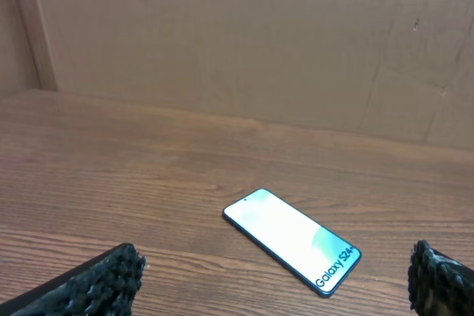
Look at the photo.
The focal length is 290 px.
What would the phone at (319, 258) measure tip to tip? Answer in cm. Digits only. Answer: 15.7
